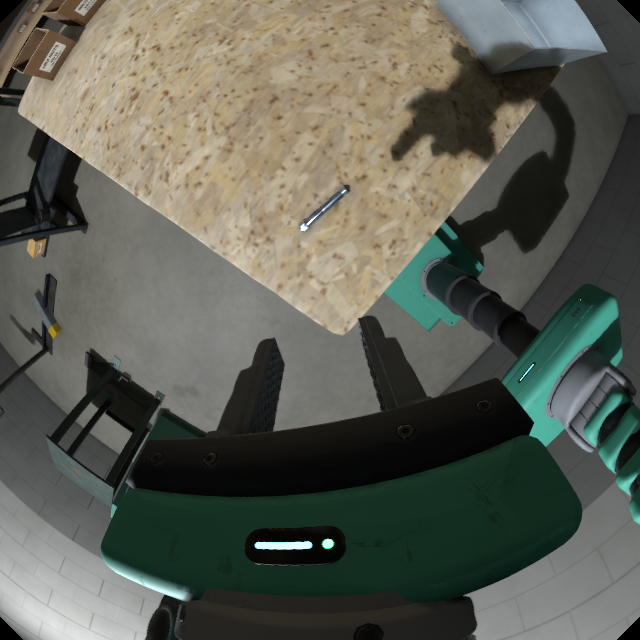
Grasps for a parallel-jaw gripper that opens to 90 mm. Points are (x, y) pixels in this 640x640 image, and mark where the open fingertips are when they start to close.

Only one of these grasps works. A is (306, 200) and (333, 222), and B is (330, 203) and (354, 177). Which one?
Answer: A

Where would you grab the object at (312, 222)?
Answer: [[313, 200], [331, 218]]

